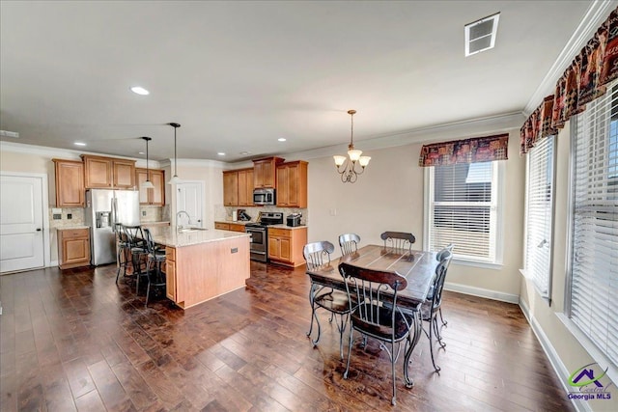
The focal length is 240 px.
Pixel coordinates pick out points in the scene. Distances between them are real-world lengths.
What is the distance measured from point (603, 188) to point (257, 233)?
5105 millimetres

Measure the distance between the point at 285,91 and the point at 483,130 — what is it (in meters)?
2.88

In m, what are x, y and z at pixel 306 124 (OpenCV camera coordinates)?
(-0.04, -1.19, 3.53)

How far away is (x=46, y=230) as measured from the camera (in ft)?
16.4

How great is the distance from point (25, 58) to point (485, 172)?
502cm

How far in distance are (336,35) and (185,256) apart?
9.75 ft

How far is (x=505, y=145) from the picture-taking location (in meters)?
3.23

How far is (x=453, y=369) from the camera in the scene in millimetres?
2021

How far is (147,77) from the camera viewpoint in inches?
85.3

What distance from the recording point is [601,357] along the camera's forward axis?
1426 mm

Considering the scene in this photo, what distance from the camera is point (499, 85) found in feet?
7.79

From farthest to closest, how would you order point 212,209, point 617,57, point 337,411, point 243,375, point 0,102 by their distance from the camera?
point 212,209, point 0,102, point 243,375, point 337,411, point 617,57

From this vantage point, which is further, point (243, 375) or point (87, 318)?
point (87, 318)

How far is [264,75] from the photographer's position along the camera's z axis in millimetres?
2141

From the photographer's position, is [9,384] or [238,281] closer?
[9,384]

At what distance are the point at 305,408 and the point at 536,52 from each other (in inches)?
123

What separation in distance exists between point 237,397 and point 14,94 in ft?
12.0

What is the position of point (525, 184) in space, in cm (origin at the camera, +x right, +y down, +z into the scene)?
(283, -28, 313)

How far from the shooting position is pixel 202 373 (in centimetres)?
196

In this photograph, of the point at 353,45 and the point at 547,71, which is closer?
the point at 353,45

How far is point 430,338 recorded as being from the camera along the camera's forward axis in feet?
7.05

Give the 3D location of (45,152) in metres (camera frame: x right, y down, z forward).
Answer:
(-5.45, -1.10, 4.97)

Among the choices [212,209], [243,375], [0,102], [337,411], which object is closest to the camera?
[337,411]
